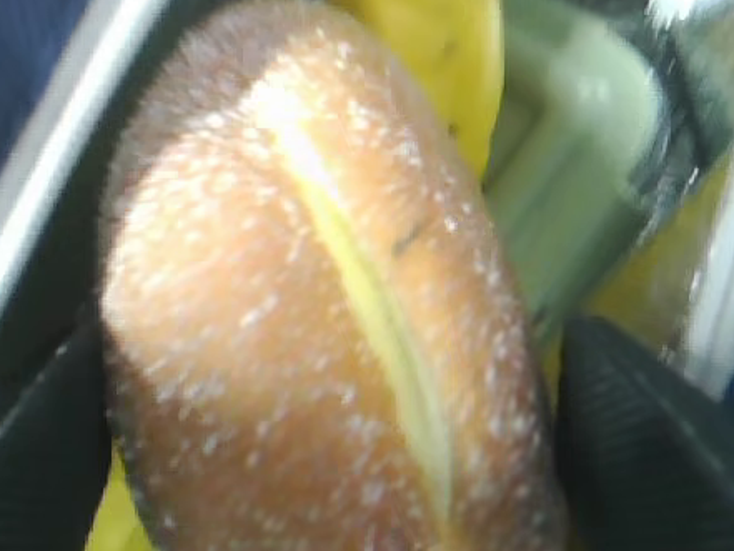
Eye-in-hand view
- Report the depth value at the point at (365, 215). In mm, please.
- 99 mm
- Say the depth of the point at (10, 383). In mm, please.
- 97 mm
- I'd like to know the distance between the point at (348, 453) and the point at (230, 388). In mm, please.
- 17 mm
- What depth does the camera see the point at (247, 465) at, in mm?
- 104 mm
